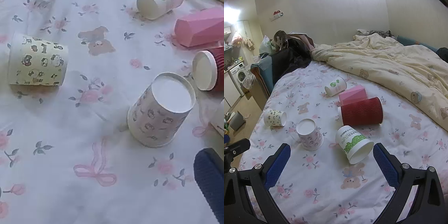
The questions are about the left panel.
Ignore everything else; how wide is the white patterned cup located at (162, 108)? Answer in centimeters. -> 5.5 cm.
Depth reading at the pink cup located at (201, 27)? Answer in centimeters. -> 38.3 cm.
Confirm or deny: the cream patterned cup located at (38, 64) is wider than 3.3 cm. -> Yes.
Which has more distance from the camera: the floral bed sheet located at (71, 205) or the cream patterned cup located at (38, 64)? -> The cream patterned cup.
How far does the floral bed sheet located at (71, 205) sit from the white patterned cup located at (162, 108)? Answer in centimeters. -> 13.5 cm.
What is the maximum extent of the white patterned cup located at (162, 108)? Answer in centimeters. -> 9.1 cm.
